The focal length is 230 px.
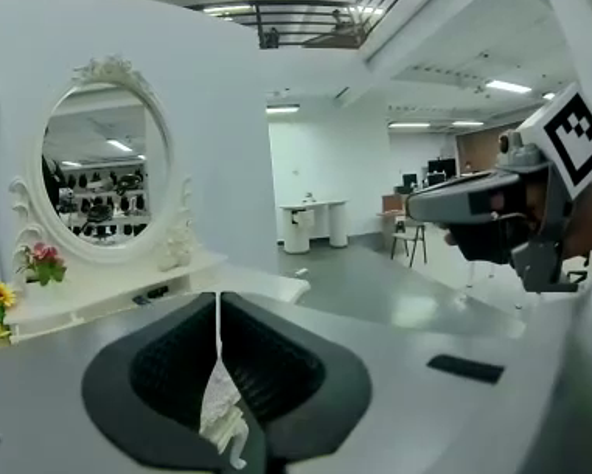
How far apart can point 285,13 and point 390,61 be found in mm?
1601

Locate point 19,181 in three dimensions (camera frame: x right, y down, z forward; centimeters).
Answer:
(-67.4, -10.0, 30.9)

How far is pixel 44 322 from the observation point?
0.344 metres

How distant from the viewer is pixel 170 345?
7.3 cm

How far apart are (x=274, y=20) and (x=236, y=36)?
2329mm

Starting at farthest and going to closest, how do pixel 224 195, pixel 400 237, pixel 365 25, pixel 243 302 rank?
1. pixel 400 237
2. pixel 365 25
3. pixel 224 195
4. pixel 243 302

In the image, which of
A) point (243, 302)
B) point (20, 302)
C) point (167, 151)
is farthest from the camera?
point (167, 151)

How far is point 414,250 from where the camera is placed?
380.2cm

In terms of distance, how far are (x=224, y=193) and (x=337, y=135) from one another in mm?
3587

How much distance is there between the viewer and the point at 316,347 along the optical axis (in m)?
0.075

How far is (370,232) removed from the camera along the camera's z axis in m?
4.634

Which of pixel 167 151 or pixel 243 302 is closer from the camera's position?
pixel 243 302

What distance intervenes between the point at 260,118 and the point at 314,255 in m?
2.975

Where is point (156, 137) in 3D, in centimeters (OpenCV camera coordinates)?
(-51.6, -36.9, 71.7)

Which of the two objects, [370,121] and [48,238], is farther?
[370,121]

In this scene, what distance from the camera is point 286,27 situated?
254.9 cm

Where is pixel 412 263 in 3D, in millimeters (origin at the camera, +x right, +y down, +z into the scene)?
(1784, 439, 3738)

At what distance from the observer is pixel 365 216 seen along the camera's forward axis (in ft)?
14.901

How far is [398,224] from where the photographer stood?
4262 millimetres

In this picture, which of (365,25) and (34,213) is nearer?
(34,213)

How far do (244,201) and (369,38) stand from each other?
9.983ft

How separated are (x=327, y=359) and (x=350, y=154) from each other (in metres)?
4.538

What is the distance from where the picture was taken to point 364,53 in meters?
2.695
